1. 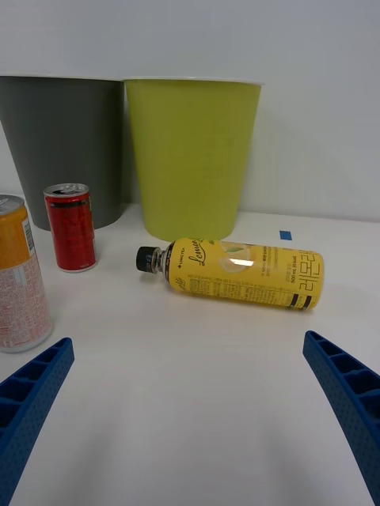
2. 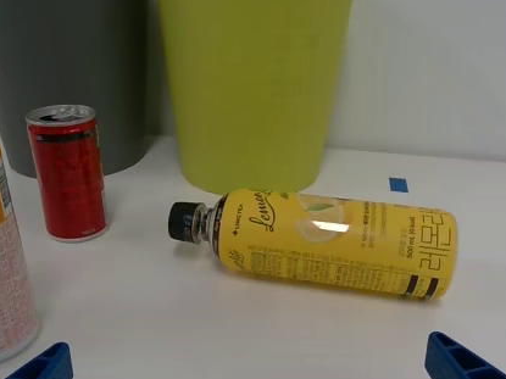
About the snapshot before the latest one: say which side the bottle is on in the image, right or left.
Right.
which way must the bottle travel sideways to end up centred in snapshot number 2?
Left.
